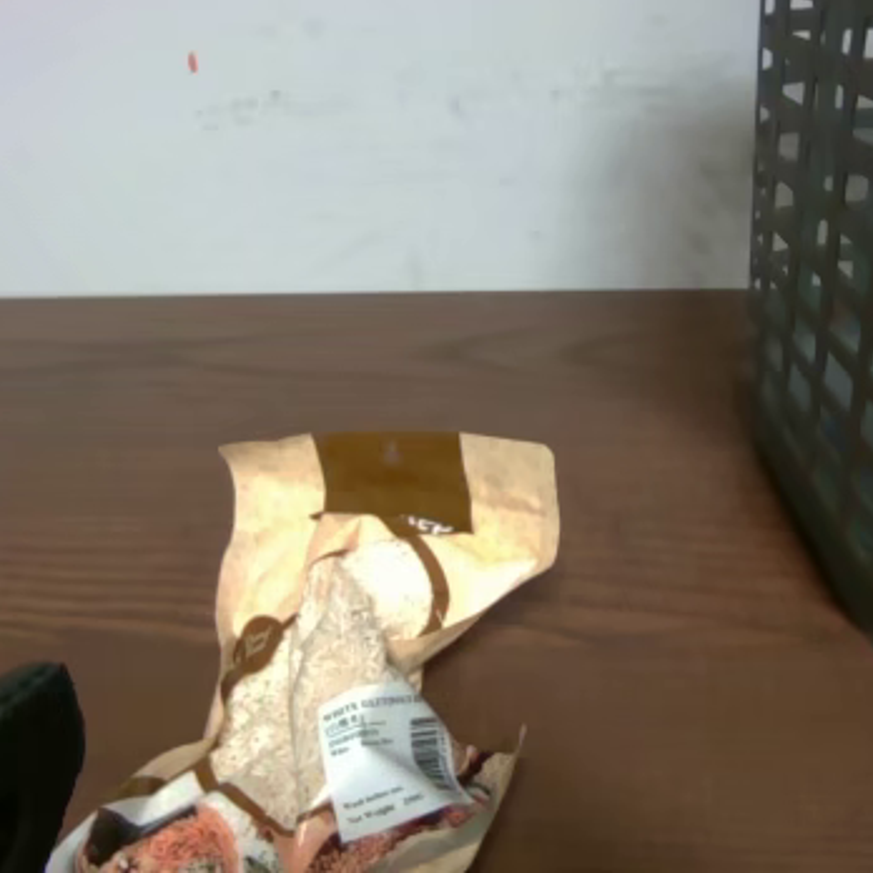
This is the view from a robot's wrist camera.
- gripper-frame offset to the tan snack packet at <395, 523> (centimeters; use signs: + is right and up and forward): [-2.8, -11.2, 21.2]
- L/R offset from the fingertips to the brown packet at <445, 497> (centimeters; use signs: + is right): -0.8
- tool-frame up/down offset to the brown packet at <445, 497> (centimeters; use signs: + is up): -10.3
